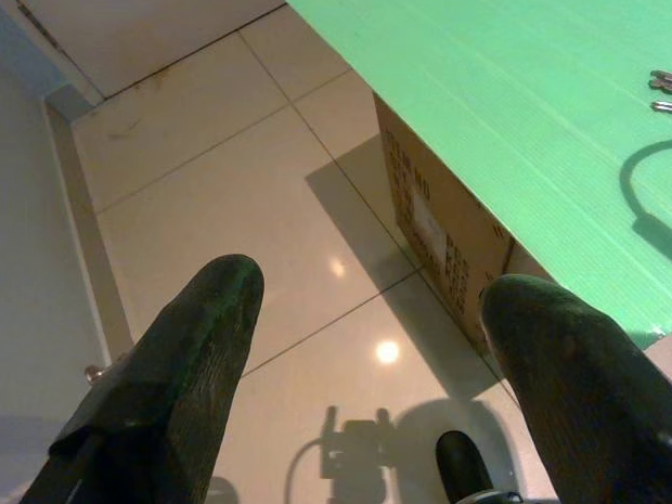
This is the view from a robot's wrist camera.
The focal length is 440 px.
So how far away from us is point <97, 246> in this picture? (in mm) Roughly 922 mm
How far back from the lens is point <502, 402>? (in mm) Roughly 679 mm
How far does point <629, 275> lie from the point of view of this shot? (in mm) Roughly 221 mm
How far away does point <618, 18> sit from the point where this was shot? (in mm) Roughly 307 mm
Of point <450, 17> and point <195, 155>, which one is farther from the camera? Point <195, 155>
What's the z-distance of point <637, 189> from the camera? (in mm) Roughly 242 mm
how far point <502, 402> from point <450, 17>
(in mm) Roughly 567 mm
